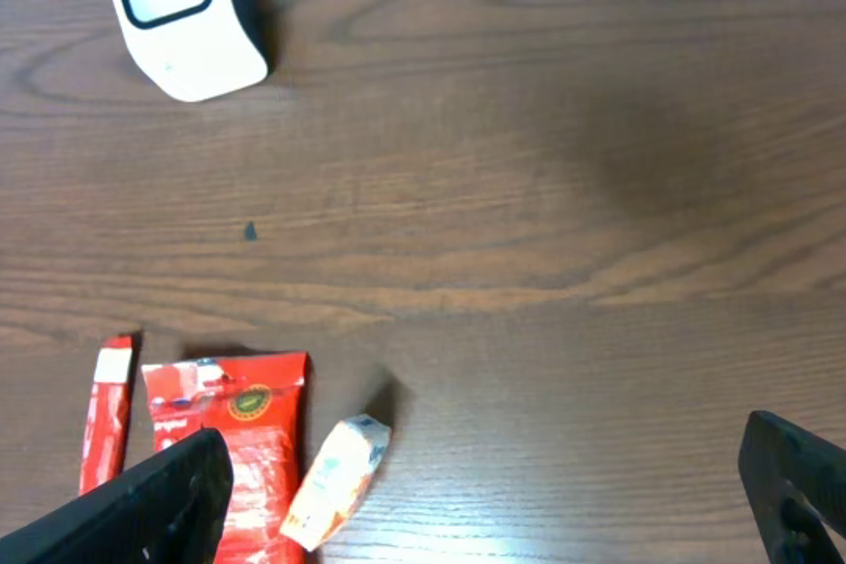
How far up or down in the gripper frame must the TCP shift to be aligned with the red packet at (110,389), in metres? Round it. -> down 0.16 metres
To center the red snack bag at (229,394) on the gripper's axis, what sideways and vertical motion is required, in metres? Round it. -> left 0.17 metres and down 0.15 metres
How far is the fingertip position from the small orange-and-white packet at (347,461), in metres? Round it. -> 0.23 metres
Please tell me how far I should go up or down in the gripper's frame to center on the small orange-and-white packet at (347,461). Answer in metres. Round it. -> down 0.15 metres
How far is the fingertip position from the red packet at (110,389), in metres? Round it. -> 0.40 metres
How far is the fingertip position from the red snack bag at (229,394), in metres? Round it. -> 0.31 metres
